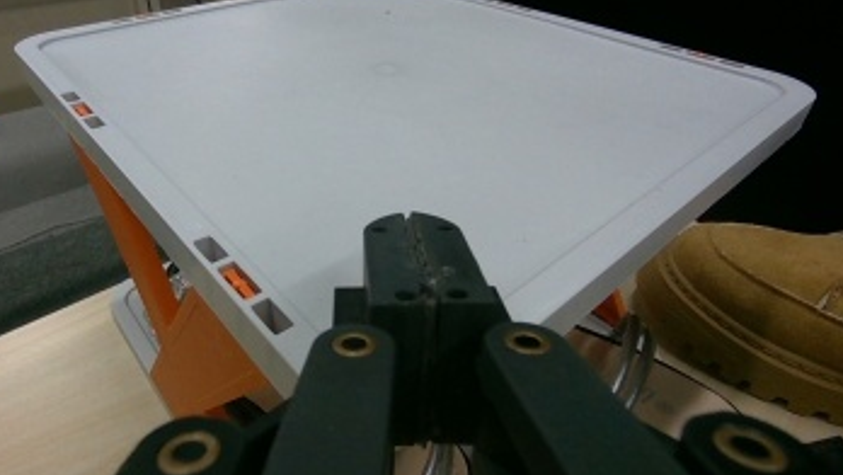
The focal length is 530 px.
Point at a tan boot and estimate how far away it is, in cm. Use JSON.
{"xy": [757, 296], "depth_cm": 28.3}
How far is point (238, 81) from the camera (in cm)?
20.8
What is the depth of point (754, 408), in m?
0.289
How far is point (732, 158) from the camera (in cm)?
16.0
